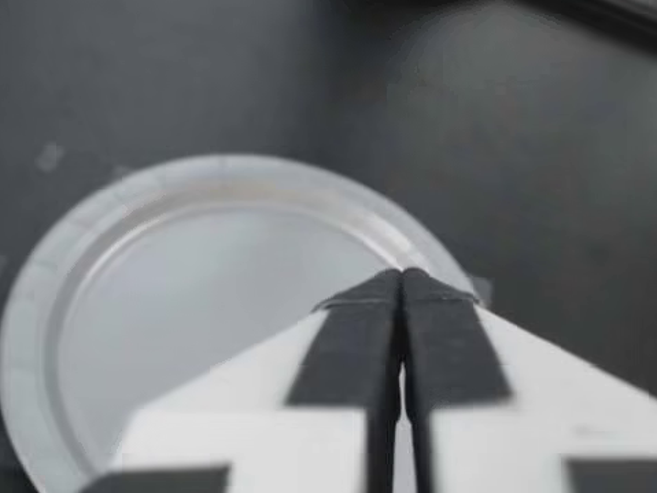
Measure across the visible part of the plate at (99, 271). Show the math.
Physical size ≈ 23.4 cm
Edges: (0, 401), (372, 192)
Size in the image = √((372 - 0)² + (401 - 192)²) = 427 px
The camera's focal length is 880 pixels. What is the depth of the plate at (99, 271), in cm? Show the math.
Depth = focal length · physical size / size in the image = 880 · 23.4 / 427 = 48.2 cm
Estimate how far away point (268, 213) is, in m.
0.507
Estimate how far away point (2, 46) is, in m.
0.521
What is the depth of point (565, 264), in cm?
57.3
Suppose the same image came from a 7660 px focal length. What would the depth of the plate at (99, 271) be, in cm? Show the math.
Depth = focal length · physical size / size in the image = 7660 · 23.4 / 427 = 419.8 cm
